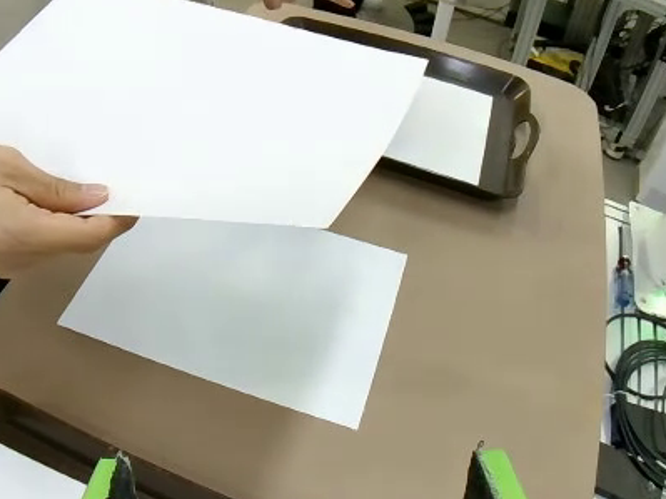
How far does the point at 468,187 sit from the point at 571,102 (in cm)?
35.2

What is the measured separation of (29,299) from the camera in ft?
1.76

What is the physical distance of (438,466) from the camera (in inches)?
19.15

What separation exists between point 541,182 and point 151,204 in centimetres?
55.8

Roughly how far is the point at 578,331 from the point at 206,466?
401 millimetres

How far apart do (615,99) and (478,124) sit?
5.727 feet

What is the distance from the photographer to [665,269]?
0.82m

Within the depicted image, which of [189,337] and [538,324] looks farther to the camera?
[538,324]

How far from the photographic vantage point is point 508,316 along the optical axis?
1.977 feet

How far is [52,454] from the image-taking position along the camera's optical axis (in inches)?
17.20

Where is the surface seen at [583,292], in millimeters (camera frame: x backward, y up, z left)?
(-641, -46, -283)

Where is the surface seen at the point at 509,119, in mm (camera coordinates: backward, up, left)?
(-822, 185, -252)

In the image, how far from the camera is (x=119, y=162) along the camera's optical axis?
369 millimetres

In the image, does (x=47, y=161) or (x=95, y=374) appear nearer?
(x=47, y=161)

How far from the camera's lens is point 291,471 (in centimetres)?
46.8

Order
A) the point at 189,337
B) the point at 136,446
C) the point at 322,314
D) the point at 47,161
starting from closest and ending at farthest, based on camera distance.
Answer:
the point at 47,161, the point at 136,446, the point at 189,337, the point at 322,314

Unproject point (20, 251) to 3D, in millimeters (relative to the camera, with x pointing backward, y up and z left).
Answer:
(-311, 1, 176)

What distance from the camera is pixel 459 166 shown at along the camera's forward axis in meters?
0.74

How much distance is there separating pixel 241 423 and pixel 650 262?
0.68 meters

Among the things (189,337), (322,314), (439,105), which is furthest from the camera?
(439,105)

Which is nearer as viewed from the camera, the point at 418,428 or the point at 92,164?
the point at 92,164

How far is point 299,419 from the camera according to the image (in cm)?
50.0

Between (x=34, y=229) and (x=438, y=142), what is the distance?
0.56 m
